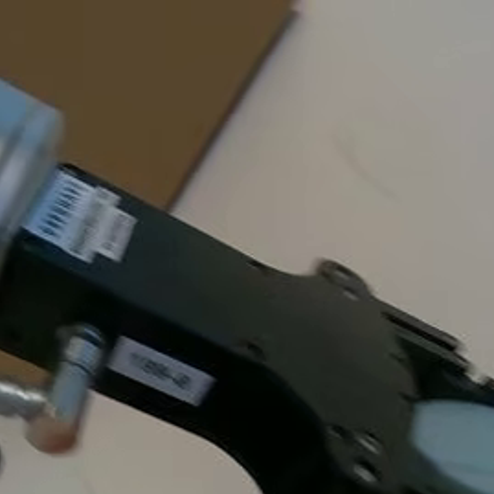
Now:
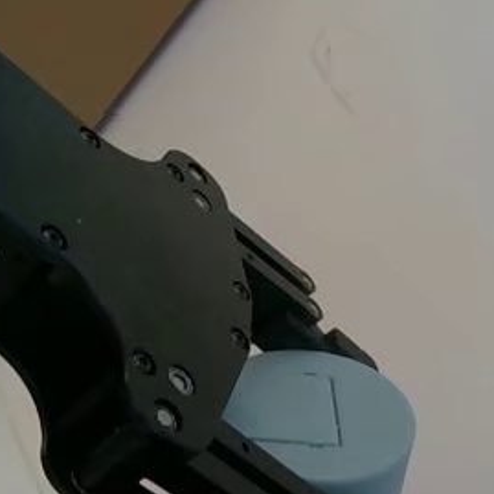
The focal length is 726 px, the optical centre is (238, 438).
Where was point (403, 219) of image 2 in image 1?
[430, 272]
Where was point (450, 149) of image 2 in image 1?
[468, 203]
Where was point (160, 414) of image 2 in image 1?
moved
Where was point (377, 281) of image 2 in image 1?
hidden
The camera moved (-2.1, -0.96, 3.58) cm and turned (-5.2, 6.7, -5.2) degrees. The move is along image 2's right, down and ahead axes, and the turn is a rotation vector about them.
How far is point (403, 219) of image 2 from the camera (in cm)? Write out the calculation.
Match in image 1: (430, 272)
Lens distortion: small
With the camera's turn undone = (430, 272) rotated by (5.2, -6.7, 5.2) degrees = (362, 221)
Disparity in x = 362 - 403 = -41 px
Pixels from centre = 362 - 238 = 124 px
Depth = (focal length · move right - pixels from centre · move ahead) / disparity = (726 · (-2.1) - 124 · 3.58) / (-41) = (-1524.6 - 443.92) / (-41) = -1968.52 / (-41) = 48.0 cm
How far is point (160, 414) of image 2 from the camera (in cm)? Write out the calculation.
Match in image 1: it moved, so can't triangulate
Depth by eye ≈ 12.2 cm
